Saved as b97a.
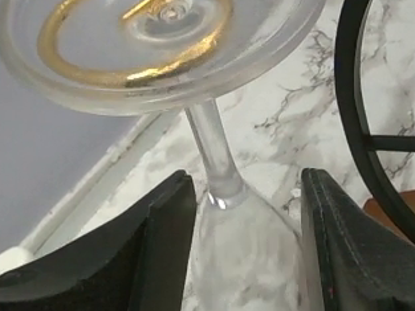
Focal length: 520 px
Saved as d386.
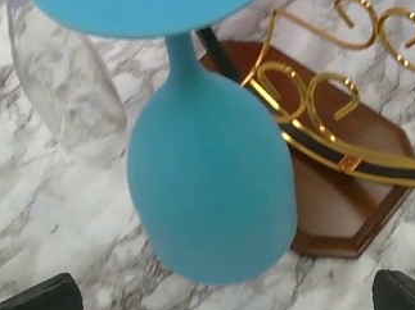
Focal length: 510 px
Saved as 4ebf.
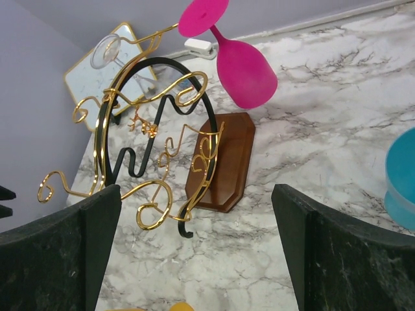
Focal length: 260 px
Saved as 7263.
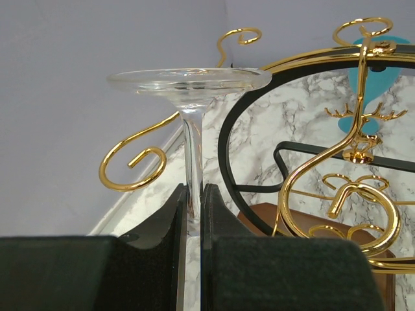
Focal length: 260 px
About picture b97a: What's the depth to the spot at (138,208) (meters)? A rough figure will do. 0.11
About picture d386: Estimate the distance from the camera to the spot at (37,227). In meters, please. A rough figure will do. 0.41
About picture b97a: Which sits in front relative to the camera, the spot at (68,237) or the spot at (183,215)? spot at (183,215)
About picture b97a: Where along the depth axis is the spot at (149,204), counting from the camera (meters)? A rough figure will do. 0.12
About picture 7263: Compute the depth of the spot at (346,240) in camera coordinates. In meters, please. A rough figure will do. 0.03
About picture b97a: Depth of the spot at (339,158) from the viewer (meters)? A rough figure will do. 0.41
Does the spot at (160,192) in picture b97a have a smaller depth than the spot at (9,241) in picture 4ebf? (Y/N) N
